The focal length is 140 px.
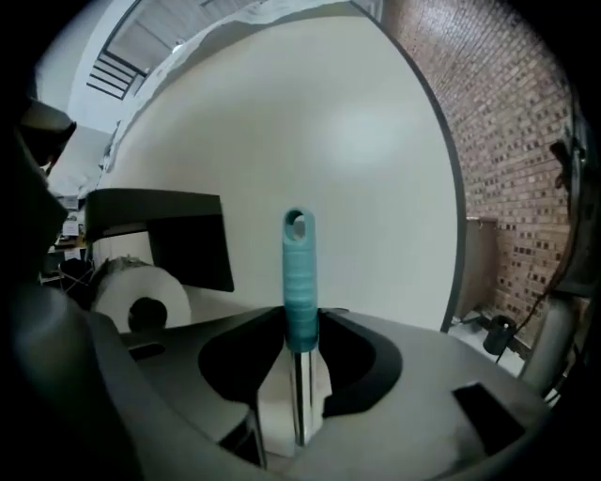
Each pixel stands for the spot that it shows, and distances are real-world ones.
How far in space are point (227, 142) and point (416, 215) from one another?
18.9 centimetres

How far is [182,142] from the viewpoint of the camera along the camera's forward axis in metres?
0.133

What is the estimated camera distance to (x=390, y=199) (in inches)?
3.89

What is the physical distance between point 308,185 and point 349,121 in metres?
0.070

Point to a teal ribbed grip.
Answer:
(300,281)

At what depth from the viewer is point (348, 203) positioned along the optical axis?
0.343 ft

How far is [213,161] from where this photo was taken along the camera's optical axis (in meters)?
0.124

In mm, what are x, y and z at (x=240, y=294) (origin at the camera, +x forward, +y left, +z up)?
(121, 56, -52)

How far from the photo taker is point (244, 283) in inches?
4.75

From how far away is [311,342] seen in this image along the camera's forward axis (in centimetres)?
9.0

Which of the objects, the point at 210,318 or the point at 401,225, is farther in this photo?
the point at 210,318

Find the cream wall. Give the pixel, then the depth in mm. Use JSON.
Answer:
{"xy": [357, 169], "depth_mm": 102}

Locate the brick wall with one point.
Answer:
[507, 141]

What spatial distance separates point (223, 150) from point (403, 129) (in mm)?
174

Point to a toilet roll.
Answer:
(131,301)

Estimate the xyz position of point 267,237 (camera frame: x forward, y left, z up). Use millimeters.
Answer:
(117, 29, 1)

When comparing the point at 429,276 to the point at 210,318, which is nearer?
the point at 429,276

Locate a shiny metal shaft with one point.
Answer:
(299, 395)

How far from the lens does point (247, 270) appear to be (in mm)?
120

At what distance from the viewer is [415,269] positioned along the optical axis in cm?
9.9

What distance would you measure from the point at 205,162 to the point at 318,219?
0.137 meters

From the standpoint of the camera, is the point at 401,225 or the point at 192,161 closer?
the point at 401,225
